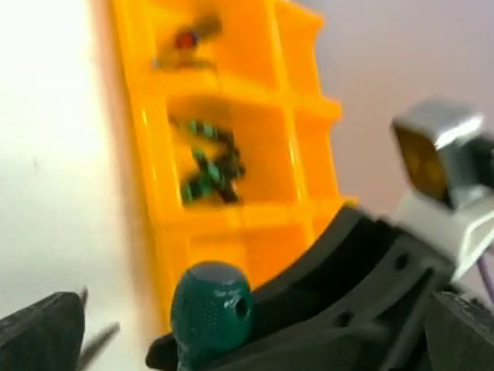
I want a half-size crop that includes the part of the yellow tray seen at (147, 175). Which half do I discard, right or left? right
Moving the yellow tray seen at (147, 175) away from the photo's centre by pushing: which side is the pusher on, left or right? right
